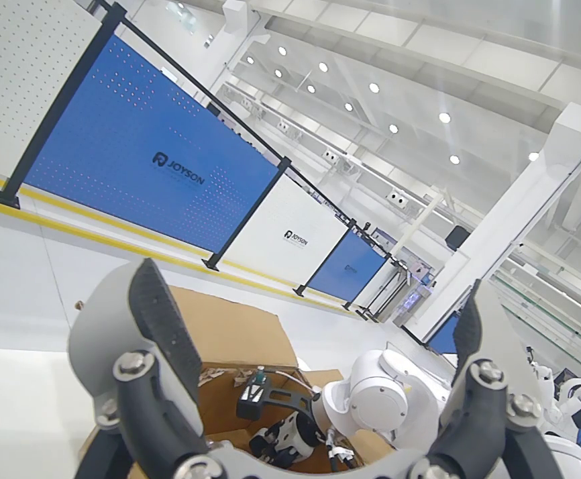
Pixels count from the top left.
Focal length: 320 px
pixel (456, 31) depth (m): 7.22
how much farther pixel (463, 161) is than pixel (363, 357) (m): 7.92
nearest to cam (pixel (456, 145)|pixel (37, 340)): pixel (37, 340)
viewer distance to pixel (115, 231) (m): 2.27
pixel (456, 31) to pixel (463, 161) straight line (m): 3.03
